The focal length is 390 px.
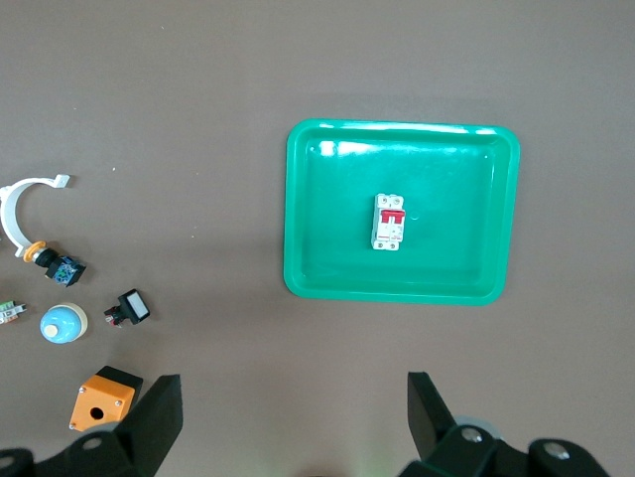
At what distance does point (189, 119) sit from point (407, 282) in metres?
0.415

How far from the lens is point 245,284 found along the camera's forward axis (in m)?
0.612

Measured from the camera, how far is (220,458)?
2.185ft

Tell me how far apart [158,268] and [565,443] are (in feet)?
1.995

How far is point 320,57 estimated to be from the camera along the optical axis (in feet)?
1.809

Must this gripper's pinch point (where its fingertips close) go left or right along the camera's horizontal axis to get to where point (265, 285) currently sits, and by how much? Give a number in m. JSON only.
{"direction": "left", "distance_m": 0.076}

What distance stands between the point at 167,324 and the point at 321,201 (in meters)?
0.324

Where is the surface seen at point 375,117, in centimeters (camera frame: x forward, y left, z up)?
(56.3, -8.2, 17.9)

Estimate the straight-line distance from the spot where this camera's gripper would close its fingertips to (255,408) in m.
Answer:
0.543

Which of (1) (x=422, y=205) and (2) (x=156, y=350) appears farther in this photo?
(2) (x=156, y=350)

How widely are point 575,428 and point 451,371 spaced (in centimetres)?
23.4

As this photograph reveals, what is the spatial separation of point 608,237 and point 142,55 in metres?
0.751

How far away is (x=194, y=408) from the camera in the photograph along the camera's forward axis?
65.1 centimetres

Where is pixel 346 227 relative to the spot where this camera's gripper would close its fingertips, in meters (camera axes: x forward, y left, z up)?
(0.429, -0.052, 0.080)

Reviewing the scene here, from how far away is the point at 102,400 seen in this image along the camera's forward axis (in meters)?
0.574

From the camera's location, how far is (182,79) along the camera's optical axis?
0.563 metres

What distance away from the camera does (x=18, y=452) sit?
0.325 feet

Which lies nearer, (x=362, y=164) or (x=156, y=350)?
(x=362, y=164)

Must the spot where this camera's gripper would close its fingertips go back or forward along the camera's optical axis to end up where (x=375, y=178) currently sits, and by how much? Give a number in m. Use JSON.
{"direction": "forward", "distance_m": 0.415}

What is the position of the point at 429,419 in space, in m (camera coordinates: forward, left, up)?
(0.117, -0.033, -0.055)

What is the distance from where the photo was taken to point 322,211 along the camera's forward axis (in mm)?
591

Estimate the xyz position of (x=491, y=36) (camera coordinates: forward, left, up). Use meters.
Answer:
(0.538, -0.243, 0.288)

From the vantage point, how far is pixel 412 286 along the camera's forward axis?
1.952 ft

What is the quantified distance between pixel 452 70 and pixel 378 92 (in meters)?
0.110

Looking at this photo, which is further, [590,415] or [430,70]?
[590,415]
